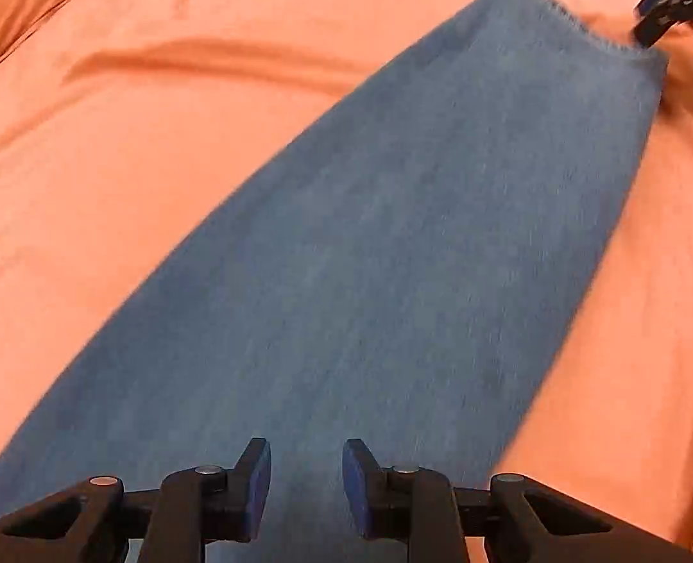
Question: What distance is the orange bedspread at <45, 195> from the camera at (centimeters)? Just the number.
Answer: 37.4

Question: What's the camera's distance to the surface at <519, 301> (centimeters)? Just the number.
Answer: 23.3

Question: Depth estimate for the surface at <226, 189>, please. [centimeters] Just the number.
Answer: 33.2

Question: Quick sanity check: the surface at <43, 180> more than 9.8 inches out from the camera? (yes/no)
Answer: yes

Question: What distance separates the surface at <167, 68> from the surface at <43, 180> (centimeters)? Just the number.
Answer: 16.7

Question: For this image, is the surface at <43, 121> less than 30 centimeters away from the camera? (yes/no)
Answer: no

